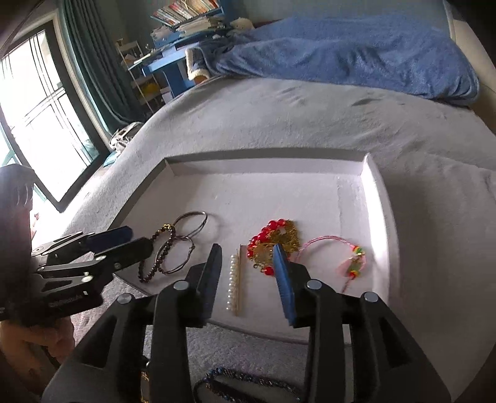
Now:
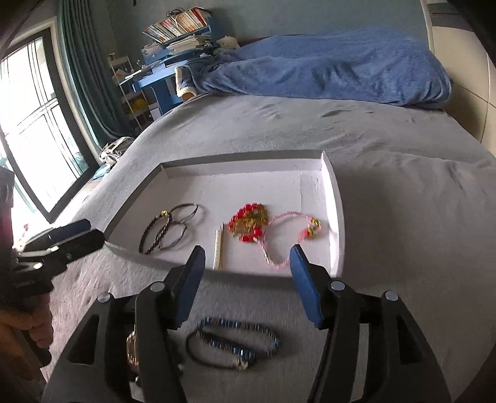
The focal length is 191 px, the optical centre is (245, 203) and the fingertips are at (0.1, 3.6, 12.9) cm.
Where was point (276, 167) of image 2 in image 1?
[307, 168]
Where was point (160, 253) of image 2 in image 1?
[162, 278]
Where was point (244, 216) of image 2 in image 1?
[268, 237]
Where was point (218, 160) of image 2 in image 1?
[234, 156]
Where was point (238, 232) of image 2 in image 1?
[260, 260]
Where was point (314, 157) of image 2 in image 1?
[355, 160]
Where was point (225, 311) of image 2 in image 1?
[241, 362]
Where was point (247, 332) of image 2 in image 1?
[267, 387]
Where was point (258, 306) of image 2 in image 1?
[281, 360]
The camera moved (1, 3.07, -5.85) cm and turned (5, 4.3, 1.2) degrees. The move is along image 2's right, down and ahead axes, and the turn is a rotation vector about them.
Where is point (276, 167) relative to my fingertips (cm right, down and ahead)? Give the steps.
Same point in image 1: (307, 168)
Lens distortion: small
Corrected for the turn = (307, 168) rotated by (-5, -4.3, -1.2) degrees = (290, 184)
Parallax in y = 184 - 167 = 17 px
Pixels from centre = 184 - 203 = -19 px
Depth = (focal length × move down - pixels from centre × move ahead) / parallax = (191 × 3.07 - (-19) × (-5.85)) / 17 = (586.37 - 111.15) / 17 = 475.22 / 17 = 28.0 cm
Right of the camera ≈ 4.7 cm
Down from the camera ≈ -5.3 cm
Offset = (right, down, depth) - fingertips = (4.7, -5.3, 28.0) - (0.1, 3.6, 12.9) = (4.6, -8.9, 15.1) cm
Between the fingers? no
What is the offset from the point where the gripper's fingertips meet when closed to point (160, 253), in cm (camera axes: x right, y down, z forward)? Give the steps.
Same point in image 1: (162, 278)
Lens distortion: too large to triangulate
Depth ≈ 21.8 cm
Right of the camera ≈ -10.7 cm
Down from the camera ≈ 6.3 cm
Offset = (right, down, depth) - fingertips = (-10.7, 6.3, 21.8) - (0.1, 3.6, 12.9) = (-10.8, 2.7, 8.9) cm
Between the fingers? no
